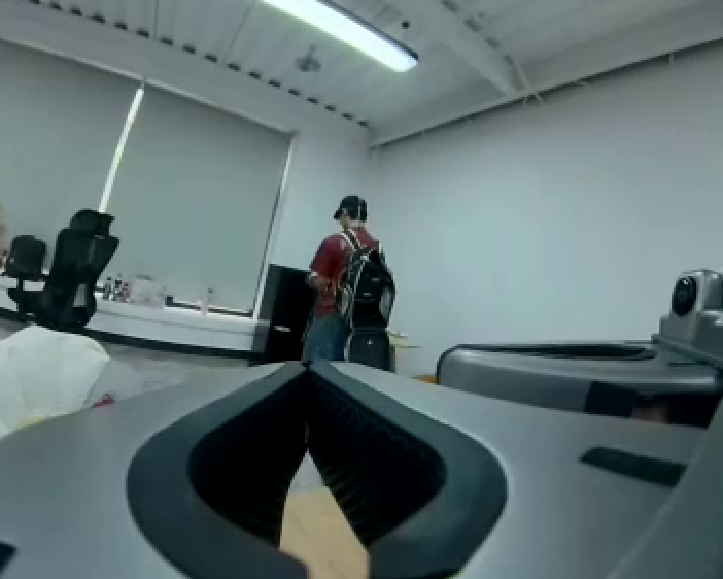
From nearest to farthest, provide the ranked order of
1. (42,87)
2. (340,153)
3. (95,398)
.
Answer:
(95,398) < (42,87) < (340,153)

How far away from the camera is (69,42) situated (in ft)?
5.021

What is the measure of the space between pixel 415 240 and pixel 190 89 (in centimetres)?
285.5

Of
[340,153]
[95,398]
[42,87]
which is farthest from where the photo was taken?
[340,153]

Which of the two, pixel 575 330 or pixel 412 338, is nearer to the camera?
pixel 575 330

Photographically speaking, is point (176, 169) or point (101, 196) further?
point (176, 169)

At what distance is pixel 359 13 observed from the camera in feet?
5.603

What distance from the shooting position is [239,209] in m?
3.168

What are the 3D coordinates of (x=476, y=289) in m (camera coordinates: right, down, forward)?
(0.970, 0.022, 2.674)

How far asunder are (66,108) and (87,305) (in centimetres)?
208.3

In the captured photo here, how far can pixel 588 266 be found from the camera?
1990mm

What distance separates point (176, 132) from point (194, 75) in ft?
2.141

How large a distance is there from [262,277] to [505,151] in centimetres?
279.6

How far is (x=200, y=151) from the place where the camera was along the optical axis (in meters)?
2.791

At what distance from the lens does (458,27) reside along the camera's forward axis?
65.36 inches

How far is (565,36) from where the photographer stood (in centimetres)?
164.7

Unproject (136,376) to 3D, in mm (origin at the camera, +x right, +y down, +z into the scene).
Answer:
(-1080, 492, 1348)

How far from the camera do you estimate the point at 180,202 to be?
2774 mm

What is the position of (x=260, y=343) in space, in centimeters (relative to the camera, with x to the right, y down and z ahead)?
(-94.3, 53.7, 294.8)

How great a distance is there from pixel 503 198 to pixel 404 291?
4.357ft

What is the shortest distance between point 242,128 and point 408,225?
2.177m

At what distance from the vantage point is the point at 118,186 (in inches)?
93.49
